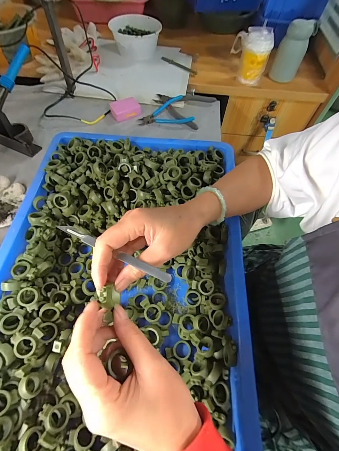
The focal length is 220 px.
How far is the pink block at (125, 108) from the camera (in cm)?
62.9
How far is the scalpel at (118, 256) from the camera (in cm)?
23.4
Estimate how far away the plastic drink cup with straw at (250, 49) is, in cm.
67.0
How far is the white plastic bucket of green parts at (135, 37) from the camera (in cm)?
77.7
